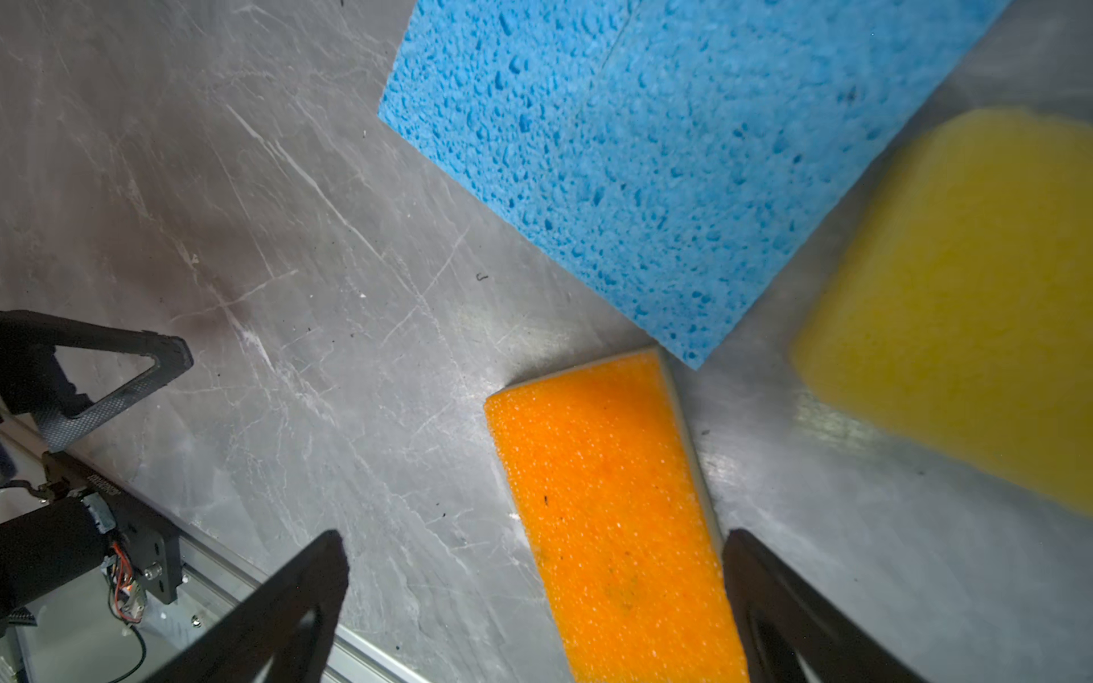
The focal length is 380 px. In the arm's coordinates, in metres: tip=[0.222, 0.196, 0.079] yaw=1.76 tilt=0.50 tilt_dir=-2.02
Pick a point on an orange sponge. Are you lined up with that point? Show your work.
Orange sponge: pixel (590, 432)
Spot straight below the gripper: (584, 455)
Gap right in the image ≈ 0.002 m
Gap up in the image ≈ 0.008 m
Image right, in the arm's axes = (cos(yaw), sin(yaw)) = (cos(1.76), sin(1.76)) = (-0.188, 0.982)
Image up, in the arm's axes = (-sin(yaw), cos(yaw)) = (-0.982, -0.188)
Move = gap right · image right + gap up · image up = 0.002 · (-0.188, 0.982) + 0.008 · (-0.982, -0.188) = (-0.008, 0.000) m
New position = tip + move = (0.222, 0.196) + (-0.008, 0.000) = (0.214, 0.196) m
Length of the move = √((-0.008)² + 0.000²) = 0.008 m
Lined up (within 0.02 m)? 0.008 < 0.02, so yes
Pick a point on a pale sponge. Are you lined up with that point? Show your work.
Pale sponge: pixel (946, 337)
Spot straight below the gripper: (584, 455)
Gap right in the image ≈ 0.089 m
Gap up in the image ≈ 0.049 m
Image right, in the arm's axes = (cos(yaw), sin(yaw)) = (cos(1.76), sin(1.76)) = (-0.188, 0.982)
Image up, in the arm's axes = (-sin(yaw), cos(yaw)) = (-0.982, -0.188)
Move = gap right · image right + gap up · image up = 0.089 · (-0.188, 0.982) + 0.049 · (-0.982, -0.188) = (-0.065, 0.078) m
New position = tip + move = (0.222, 0.196) + (-0.065, 0.078) = (0.157, 0.274) m
Length of the move = √((-0.065)² + 0.078²) = 0.102 m
Lined up (within 0.02 m)? 0.102 ≥ 0.02, so no
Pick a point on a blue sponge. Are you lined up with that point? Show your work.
Blue sponge: pixel (666, 134)
Spot straight below the gripper: (584, 455)
Gap right in the image ≈ 0.022 m
Gap up in the image ≈ 0.100 m
Image right, in the arm's axes = (cos(yaw), sin(yaw)) = (cos(1.76), sin(1.76)) = (-0.188, 0.982)
Image up, in the arm's axes = (-sin(yaw), cos(yaw)) = (-0.982, -0.188)
Move = gap right · image right + gap up · image up = 0.022 · (-0.188, 0.982) + 0.100 · (-0.982, -0.188) = (-0.102, 0.003) m
New position = tip + move = (0.222, 0.196) + (-0.102, 0.003) = (0.120, 0.199) m
Length of the move = √((-0.102)² + 0.003²) = 0.102 m
Lined up (within 0.02 m)? 0.102 ≥ 0.02, so no
